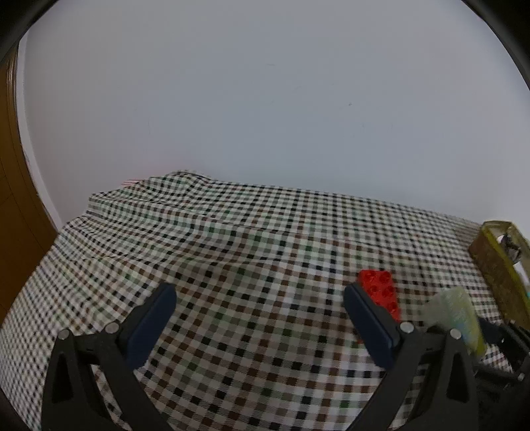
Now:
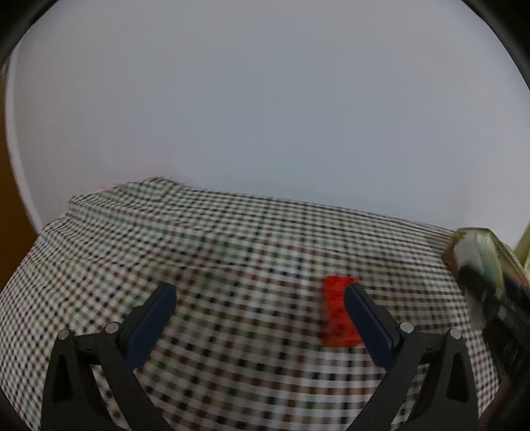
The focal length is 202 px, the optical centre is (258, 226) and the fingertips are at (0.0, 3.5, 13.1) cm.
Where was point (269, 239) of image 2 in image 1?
[300, 232]
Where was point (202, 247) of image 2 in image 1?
[232, 241]
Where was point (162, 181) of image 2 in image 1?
[186, 175]
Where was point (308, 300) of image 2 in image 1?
[342, 295]
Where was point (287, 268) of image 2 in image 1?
[320, 262]
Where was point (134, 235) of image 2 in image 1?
[160, 231]
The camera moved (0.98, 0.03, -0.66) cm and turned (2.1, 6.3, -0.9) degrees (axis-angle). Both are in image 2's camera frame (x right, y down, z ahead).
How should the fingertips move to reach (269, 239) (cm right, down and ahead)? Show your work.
Same point in image 1: (300, 232)
Lens distortion: small
Without the rotation = (300, 232) rotated by (-2.1, -6.3, 0.9) degrees = (277, 240)
Shift in x = 277 − 269 = 8 px, too small to triangulate
Estimated depth ≈ 22.8 cm
Right of the camera = (x − centre x) × depth / focal length = (269 − 258) × 22.8 / 202 = 1.2 cm
Down from the camera = (y − centre y) × depth / focal length = (239 − 226) × 22.8 / 202 = 1.5 cm
From the fingertips = (right, down, depth) − fingertips = (1.2, 1.5, 22.8) − (0.0, 3.5, 13.1) = (1.2, -2.0, 9.7) cm
Between the fingers? no
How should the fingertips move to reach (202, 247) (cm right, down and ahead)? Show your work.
Same point in image 1: (232, 241)
Lens distortion: small
Without the rotation = (232, 241) rotated by (-2.1, -6.3, 0.9) degrees = (209, 248)
Shift in x = 209 − 202 = 7 px, too small to triangulate
Estimated depth ≈ 20.9 cm
Right of the camera ≈ -5.9 cm
Down from the camera ≈ 2.3 cm
From the fingertips = (right, down, depth) − fingertips = (-5.9, 2.3, 20.9) − (0.0, 3.5, 13.1) = (-5.9, -1.2, 7.8) cm
Between the fingers? no
